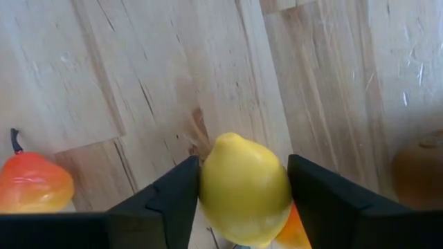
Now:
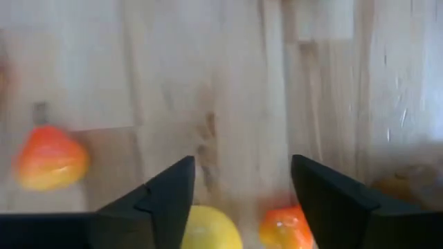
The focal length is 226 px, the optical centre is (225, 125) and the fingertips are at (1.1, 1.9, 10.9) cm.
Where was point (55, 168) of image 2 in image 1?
[39, 196]
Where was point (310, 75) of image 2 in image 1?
[300, 44]
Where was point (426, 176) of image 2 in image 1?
out of view
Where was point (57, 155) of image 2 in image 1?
[39, 182]
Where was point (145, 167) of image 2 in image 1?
[137, 179]
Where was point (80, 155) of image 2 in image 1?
[65, 178]
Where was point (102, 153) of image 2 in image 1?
[89, 172]
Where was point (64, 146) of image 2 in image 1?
[45, 171]
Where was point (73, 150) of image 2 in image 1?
[56, 173]
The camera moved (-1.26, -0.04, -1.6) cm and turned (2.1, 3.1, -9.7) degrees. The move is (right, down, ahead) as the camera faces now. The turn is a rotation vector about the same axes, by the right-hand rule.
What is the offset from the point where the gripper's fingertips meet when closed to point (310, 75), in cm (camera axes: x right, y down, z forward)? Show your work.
In image 1: (300, 44)
Lens distortion: small
With the camera's turn undone = (300, 44) rotated by (-2.1, -3.1, 9.7) degrees = (297, 67)
Disparity in x = 297 − 310 = -13 px
Pixels from centre = 297 − 225 = 72 px
Depth = (focal length × move right − pixels from centre × move ahead) / disparity = (226 × (-1.26) − 72 × (-1.6)) / (-13) = (-284.76 − (-115.2)) / (-13) = -169.56 / (-13) = 13.0 cm
Right of the camera = (x − centre x) × depth / focal length = (310 − 225) × 13.0 / 226 = 4.9 cm
Down from the camera = (y − centre y) × depth / focal length = (75 − 125) × 13.0 / 226 = -2.9 cm
Offset = (right, down, depth) − fingertips = (4.9, -2.9, 13.0) − (1.1, 1.9, 10.9) = (3.8, -4.8, 2.1) cm
Between the fingers? no
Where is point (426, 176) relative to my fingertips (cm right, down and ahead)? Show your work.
In image 1: out of view, so can't triangulate
Depth ≈ 12.0 cm
Right of the camera = (x − centre x) × depth / focal length = (426 − 225) × 12.0 / 226 = 10.7 cm
Down from the camera = (y − centre y) × depth / focal length = (176 − 125) × 12.0 / 226 = 2.7 cm
Offset = (right, down, depth) − fingertips = (10.7, 2.7, 12.0) − (1.1, 1.9, 10.9) = (9.6, 0.8, 1.1) cm
Between the fingers? no
